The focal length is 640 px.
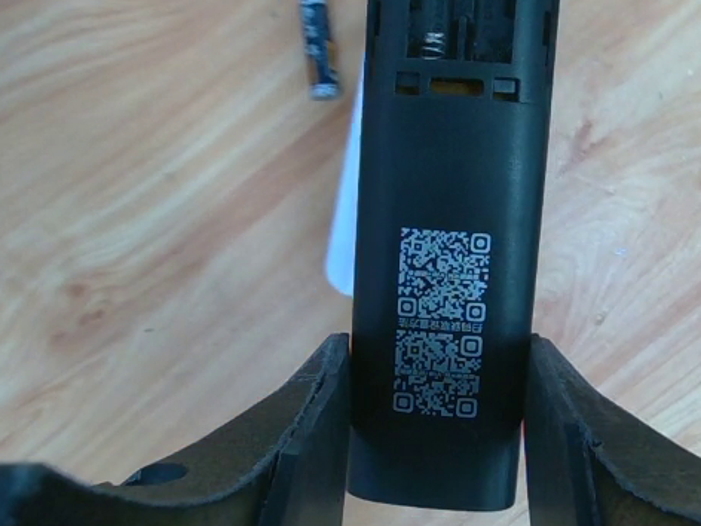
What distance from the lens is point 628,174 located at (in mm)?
237

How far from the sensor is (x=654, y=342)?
0.24 meters

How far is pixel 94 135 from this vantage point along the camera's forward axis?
246mm

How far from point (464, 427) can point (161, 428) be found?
186 mm

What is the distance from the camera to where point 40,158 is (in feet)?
0.81

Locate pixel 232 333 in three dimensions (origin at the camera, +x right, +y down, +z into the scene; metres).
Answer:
(-0.043, 0.026, 0.248)

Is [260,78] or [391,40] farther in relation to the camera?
[260,78]

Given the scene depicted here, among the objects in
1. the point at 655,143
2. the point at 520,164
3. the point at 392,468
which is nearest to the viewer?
the point at 392,468

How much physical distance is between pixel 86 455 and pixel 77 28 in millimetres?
155

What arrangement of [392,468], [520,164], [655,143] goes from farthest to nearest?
[655,143]
[520,164]
[392,468]

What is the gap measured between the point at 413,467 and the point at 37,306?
0.21m

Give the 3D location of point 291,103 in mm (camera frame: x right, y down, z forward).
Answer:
(-20, -59, 242)

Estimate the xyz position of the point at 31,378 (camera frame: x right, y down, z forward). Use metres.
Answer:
(-0.115, 0.042, 0.252)

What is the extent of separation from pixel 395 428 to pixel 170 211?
0.18 metres

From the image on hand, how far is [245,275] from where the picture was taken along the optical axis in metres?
0.25

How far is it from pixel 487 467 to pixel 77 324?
20.9cm

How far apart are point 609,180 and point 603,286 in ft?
0.14

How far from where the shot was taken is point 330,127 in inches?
9.51

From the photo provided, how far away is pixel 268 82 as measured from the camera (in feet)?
0.79

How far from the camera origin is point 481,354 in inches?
5.21

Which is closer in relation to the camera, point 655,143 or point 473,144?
point 473,144

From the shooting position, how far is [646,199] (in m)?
0.24

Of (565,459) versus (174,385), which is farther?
(174,385)
